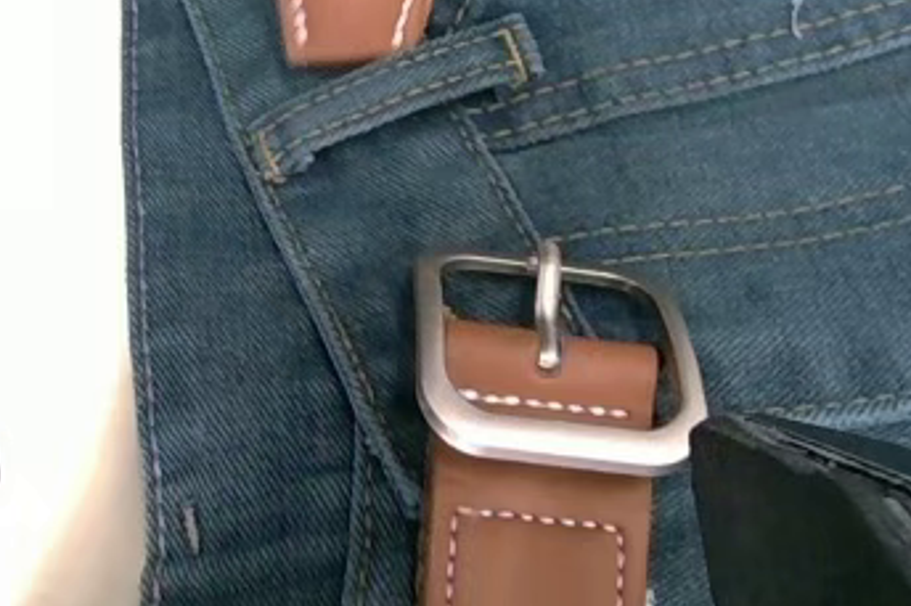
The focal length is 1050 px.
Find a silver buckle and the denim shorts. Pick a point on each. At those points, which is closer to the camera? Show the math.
Silver buckle: at (581, 445), depth ≈ 13.2 cm
Denim shorts: at (793, 35), depth ≈ 16.9 cm
Depths: 13.2 < 16.9
Closer to the camera: silver buckle
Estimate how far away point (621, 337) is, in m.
0.152
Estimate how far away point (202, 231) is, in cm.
17.3
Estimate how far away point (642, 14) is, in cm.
17.2
